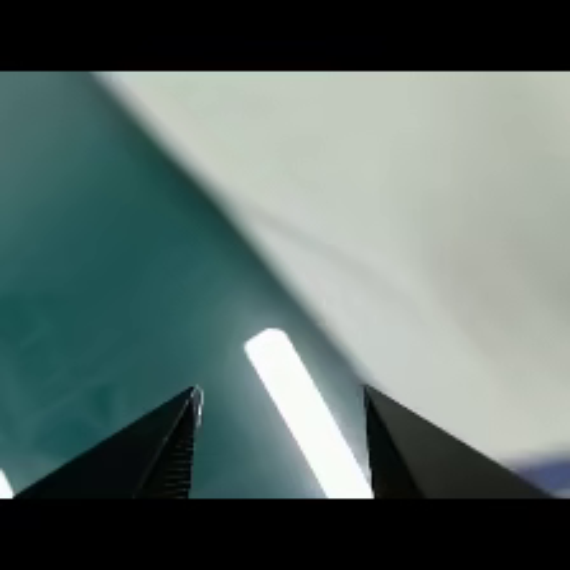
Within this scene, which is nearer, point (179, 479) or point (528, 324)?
point (179, 479)

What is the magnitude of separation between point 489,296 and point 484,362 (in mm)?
39

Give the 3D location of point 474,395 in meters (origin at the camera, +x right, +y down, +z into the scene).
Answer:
(0.134, 0.047, 0.343)

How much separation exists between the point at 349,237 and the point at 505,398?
0.131 m

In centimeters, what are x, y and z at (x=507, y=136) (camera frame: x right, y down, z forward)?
(14.6, -10.1, 32.8)

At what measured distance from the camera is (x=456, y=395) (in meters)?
0.346

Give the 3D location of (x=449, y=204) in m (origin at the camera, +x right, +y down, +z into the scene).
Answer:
(0.118, -0.065, 0.341)

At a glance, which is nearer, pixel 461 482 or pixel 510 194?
pixel 461 482

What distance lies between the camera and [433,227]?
1.130 ft

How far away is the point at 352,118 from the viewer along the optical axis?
356 mm

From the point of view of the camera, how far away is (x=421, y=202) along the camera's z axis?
1.134ft

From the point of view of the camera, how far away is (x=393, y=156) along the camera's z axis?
35.0cm

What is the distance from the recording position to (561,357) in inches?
12.86

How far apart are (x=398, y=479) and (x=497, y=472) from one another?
2.6cm

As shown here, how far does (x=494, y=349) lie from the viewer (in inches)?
13.30

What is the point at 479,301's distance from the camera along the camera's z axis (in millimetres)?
339

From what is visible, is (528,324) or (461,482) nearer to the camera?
(461,482)

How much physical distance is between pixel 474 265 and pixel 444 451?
24.1 centimetres

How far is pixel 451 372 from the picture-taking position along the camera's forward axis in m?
0.347

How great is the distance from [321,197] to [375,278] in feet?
0.200

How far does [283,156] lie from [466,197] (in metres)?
0.114
